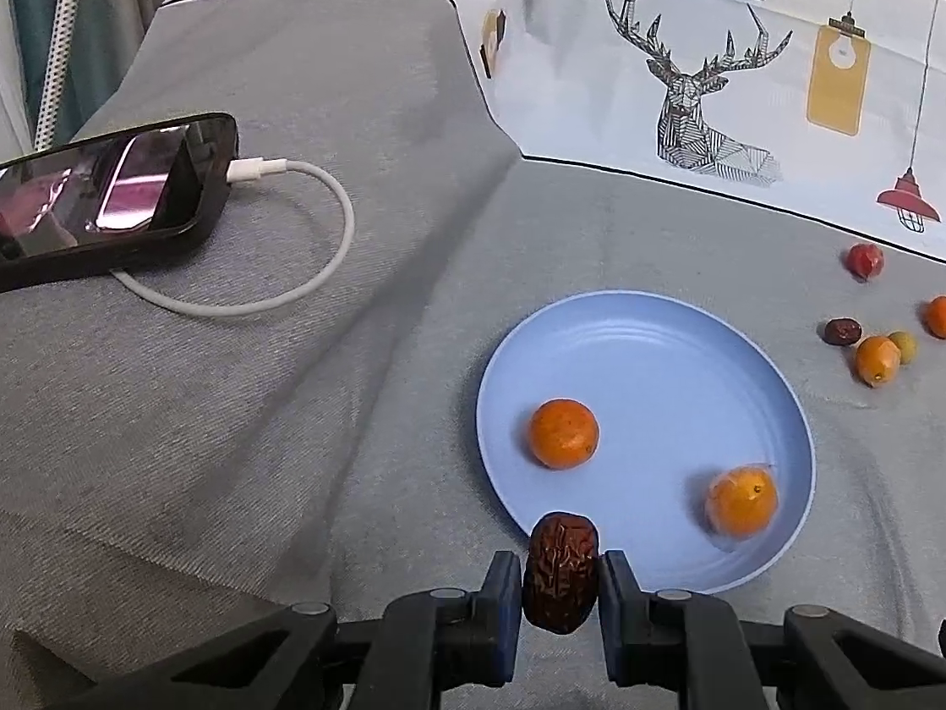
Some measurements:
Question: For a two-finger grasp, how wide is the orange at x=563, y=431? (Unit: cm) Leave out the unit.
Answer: 3.8

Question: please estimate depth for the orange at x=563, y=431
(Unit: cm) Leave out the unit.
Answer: 33.1

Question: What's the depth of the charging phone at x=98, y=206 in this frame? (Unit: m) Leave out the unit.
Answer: 0.176

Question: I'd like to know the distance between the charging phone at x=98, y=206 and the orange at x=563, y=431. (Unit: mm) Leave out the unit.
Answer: 246

